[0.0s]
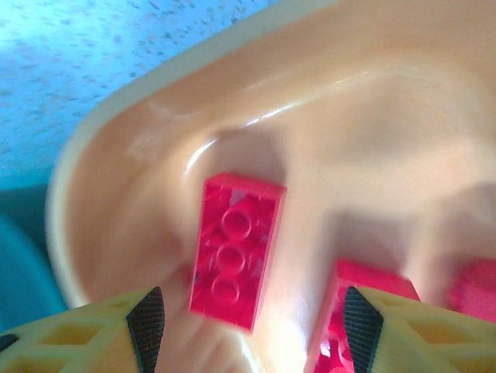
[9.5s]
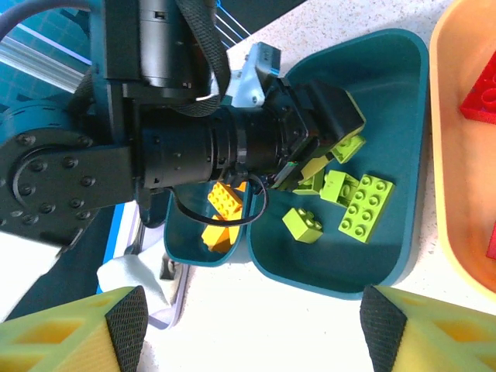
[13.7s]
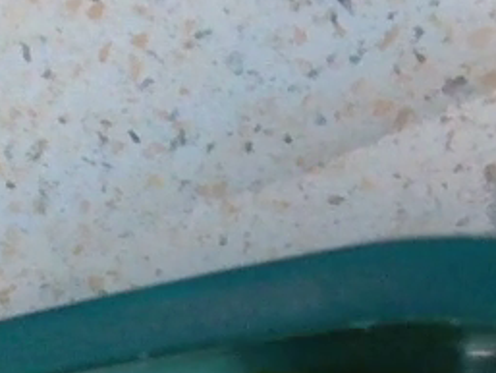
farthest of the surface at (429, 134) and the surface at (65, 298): the surface at (65, 298)
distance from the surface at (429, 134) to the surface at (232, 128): 3.3 centimetres
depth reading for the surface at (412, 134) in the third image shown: 11.8 centimetres
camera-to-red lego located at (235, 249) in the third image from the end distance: 12.6 centimetres
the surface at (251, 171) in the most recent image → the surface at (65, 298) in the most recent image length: 4.4 centimetres
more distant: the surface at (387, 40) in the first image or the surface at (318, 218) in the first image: the surface at (318, 218) in the first image
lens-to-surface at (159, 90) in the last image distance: 13.6 centimetres
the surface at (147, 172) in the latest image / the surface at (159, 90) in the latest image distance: 1.4 centimetres
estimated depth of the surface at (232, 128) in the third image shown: 13.0 centimetres
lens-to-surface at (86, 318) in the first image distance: 7.0 centimetres
